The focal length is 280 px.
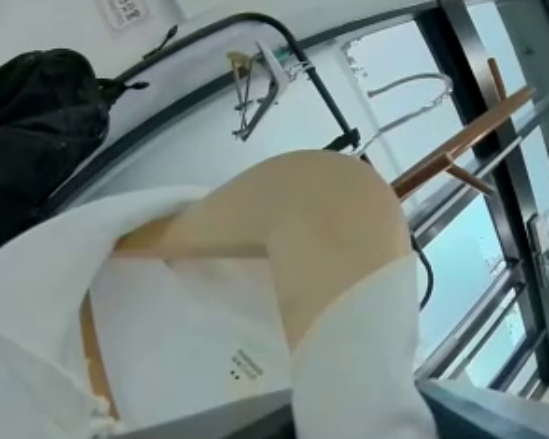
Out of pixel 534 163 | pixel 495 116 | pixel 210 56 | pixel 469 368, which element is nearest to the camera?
pixel 495 116

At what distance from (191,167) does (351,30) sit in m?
0.830

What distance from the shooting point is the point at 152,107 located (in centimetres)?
87.6

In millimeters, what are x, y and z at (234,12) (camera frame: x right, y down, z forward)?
(-140, -547, 707)

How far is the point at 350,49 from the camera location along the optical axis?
1.177m

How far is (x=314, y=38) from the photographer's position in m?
1.016

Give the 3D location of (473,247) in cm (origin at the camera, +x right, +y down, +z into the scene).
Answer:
(114.5, 15.0, 136.0)

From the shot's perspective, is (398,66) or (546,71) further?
(546,71)

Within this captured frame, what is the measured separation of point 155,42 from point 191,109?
1.012 feet

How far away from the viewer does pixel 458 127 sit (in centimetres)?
135.1

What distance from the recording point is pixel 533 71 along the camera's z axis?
1.562 m

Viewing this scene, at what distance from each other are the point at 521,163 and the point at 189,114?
1.812 metres

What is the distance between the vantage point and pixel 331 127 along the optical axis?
114.8 cm

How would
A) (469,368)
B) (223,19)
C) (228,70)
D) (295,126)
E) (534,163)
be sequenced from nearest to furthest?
1. (223,19)
2. (228,70)
3. (295,126)
4. (469,368)
5. (534,163)

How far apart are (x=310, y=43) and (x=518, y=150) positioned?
54.01 inches

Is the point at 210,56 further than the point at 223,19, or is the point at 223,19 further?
the point at 210,56

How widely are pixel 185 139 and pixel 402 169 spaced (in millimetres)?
951

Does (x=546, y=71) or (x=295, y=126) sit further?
(x=546, y=71)

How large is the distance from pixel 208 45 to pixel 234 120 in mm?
361

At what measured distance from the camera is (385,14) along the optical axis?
42.00 inches

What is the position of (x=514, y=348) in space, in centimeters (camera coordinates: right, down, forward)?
(183.6, 103.8, 153.4)

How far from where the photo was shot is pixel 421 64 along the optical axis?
49.99 inches

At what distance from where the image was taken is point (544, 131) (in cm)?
160.6
